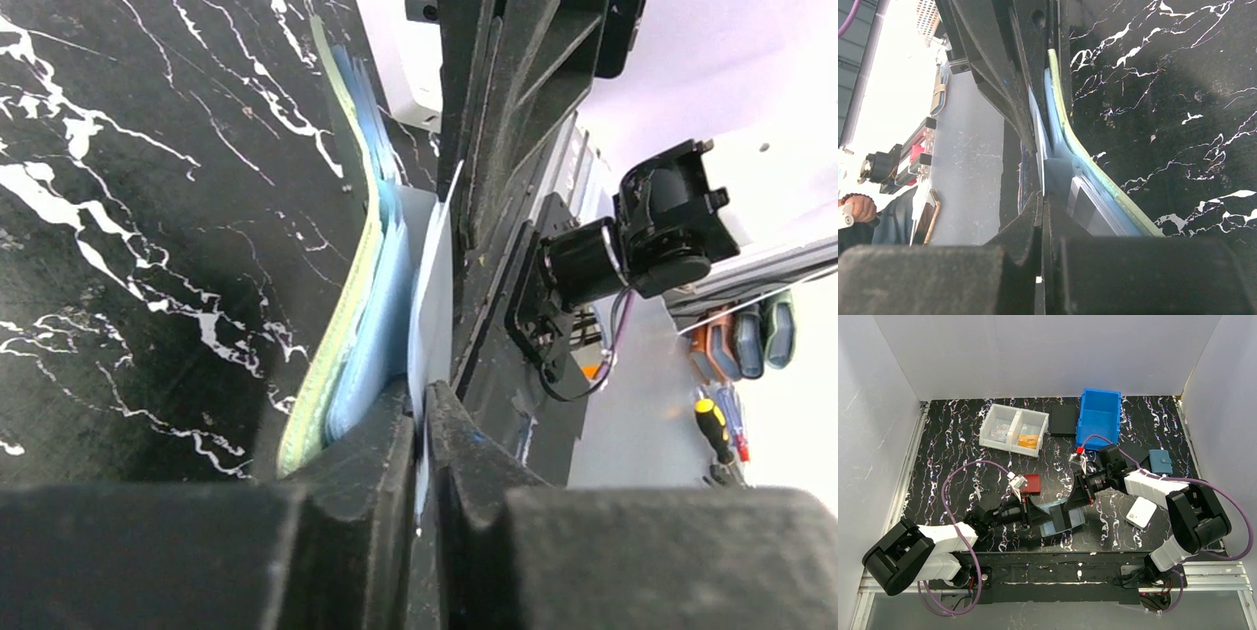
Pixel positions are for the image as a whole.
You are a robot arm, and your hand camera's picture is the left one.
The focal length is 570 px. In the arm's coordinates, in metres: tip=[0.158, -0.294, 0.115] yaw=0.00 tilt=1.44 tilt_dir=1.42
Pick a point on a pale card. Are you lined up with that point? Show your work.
Pale card: at (432, 296)
Spot straight below the gripper: (206, 454)
Offset right in the picture ≈ -0.018 m, ignoring height (the point only appears right of the landing spot because of the viewpoint)
Offset up in the picture ≈ 0.013 m
Picture right, in the arm's axes = (cos(yaw), sin(yaw)) = (cos(0.00), sin(0.00)) = (1.000, 0.000)
Picture up, in the arm's axes = (-sin(yaw), cos(yaw)) = (0.000, 1.000)
Move = offset right × picture right + offset up × picture up = -0.018 × (1.000, 0.000) + 0.013 × (0.000, 1.000) = (-0.018, 0.013) m
New position = tip + move = (0.158, -0.294) + (-0.018, 0.013) = (0.140, -0.281) m
Distance to move = √((-0.018)² + 0.013²) = 0.022 m
Lined up (within 0.02 m)? 0.022 ≥ 0.02, so no
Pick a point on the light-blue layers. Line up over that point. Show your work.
Light-blue layers: at (370, 328)
Spot straight below the gripper: (206, 454)
Offset right in the picture ≈ -0.034 m, ignoring height (the point only appears right of the landing spot because of the viewpoint)
Offset up in the picture ≈ -0.001 m
Picture right, in the arm's axes = (cos(yaw), sin(yaw)) = (cos(0.00), sin(0.00)) = (1.000, 0.000)
Picture up, in the arm's axes = (-sin(yaw), cos(yaw)) = (0.000, 1.000)
Move = offset right × picture right + offset up × picture up = -0.034 × (1.000, 0.000) + (-0.001) × (0.000, 1.000) = (-0.034, -0.001) m
New position = tip + move = (0.158, -0.294) + (-0.034, -0.001) = (0.124, -0.295) m
Distance to move = √((-0.034)² + (-0.001)²) = 0.034 m
Lined up before moving (within 0.02 m)? 0.034 ≥ 0.02, so no
